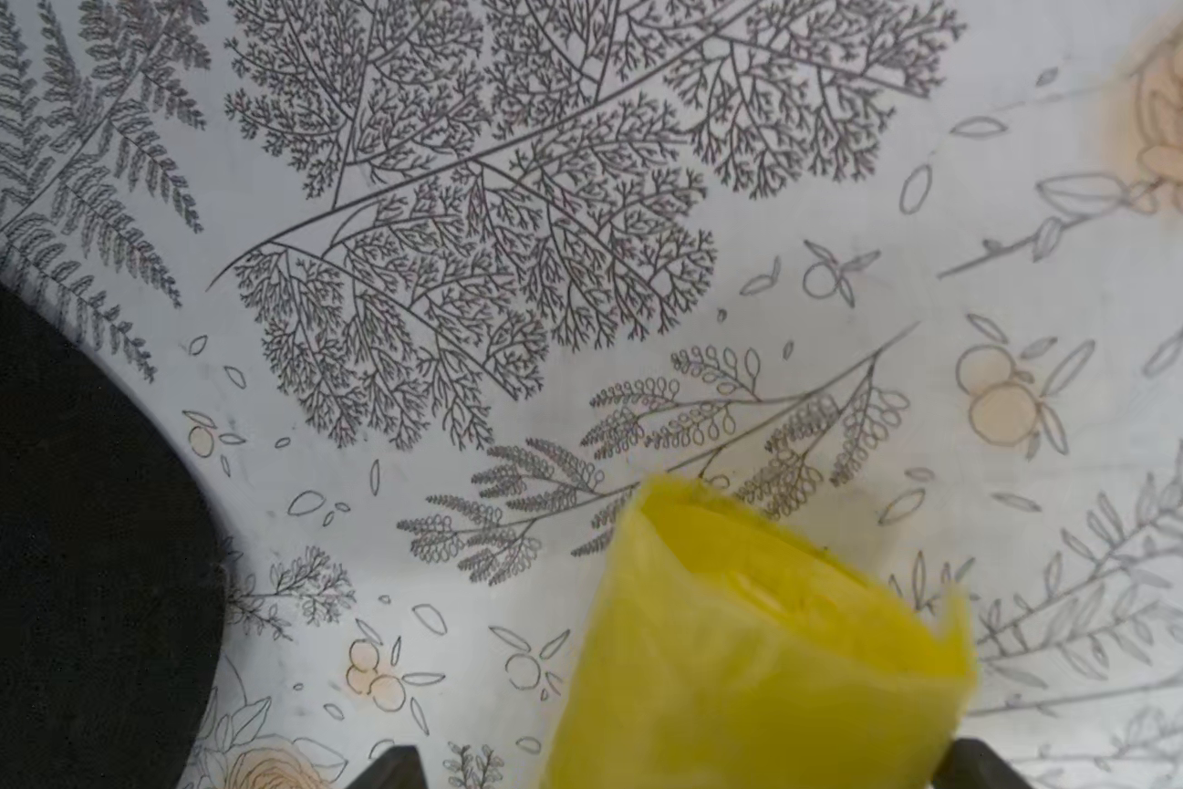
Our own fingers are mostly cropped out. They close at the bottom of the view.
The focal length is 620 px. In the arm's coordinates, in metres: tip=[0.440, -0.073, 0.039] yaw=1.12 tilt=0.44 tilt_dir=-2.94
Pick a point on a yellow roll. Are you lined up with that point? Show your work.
Yellow roll: pixel (743, 722)
Where the gripper would land: (674, 768)
Gap right in the picture ≈ 0.014 m
Gap up in the picture ≈ 0.020 m
Picture right, in the arm's axes = (cos(yaw), sin(yaw)) = (cos(1.12), sin(1.12)) = (0.436, 0.900)
Picture up, in the arm's axes = (-sin(yaw), cos(yaw)) = (-0.900, 0.436)
Move = gap right · picture right + gap up · picture up = 0.014 · (0.436, 0.900) + 0.020 · (-0.900, 0.436) = (-0.012, 0.021) m
Target = tip + move = (0.440, -0.073) + (-0.012, 0.021) = (0.428, -0.052) m
Distance to move = √((-0.012)² + 0.021²) = 0.024 m
Lined up (within 0.02 m)? 0.024 ≥ 0.02, so no
